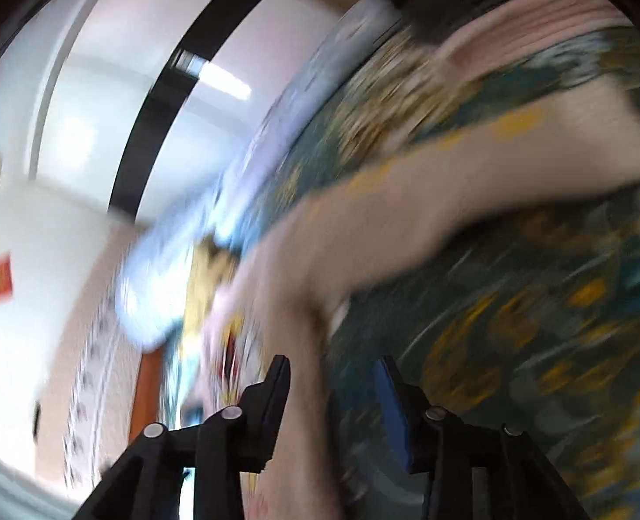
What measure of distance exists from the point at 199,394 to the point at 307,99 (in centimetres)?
63.7

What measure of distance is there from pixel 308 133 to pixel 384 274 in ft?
1.548

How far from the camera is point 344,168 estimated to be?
1.056ft

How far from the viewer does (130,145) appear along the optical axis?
1.472 m

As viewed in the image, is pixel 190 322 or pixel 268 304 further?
pixel 190 322

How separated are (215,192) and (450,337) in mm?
1055

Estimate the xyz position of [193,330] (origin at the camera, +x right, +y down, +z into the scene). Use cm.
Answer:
(-33.9, 18.1, 64.7)

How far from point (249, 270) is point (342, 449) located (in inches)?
11.31

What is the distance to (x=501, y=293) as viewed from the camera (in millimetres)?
113

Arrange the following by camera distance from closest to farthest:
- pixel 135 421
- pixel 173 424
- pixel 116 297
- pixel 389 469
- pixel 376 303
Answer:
1. pixel 389 469
2. pixel 376 303
3. pixel 173 424
4. pixel 135 421
5. pixel 116 297

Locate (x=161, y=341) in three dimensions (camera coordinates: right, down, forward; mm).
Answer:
(-766, 370, 1094)

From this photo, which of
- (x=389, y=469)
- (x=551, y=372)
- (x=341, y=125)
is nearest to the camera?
(x=551, y=372)

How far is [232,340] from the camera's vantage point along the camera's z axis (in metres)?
0.338

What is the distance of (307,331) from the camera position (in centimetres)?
21.9

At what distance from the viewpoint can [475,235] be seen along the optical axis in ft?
0.455

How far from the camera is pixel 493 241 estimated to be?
0.419ft

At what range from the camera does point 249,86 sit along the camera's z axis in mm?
1449

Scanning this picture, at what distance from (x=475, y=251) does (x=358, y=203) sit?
9.9 cm

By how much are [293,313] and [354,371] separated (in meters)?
0.083

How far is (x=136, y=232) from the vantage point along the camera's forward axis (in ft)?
5.719

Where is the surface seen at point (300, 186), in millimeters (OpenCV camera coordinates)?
(-32, -119, 428)

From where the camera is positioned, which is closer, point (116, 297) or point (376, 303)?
point (376, 303)

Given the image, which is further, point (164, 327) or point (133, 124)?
point (133, 124)
